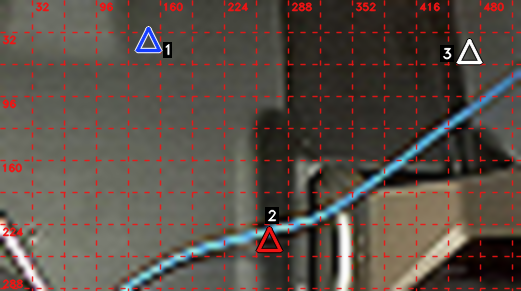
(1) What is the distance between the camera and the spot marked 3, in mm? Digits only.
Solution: 540
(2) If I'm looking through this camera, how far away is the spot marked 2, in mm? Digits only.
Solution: 398
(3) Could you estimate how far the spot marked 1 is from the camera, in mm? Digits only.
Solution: 446
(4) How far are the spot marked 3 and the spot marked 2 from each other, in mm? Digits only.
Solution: 299
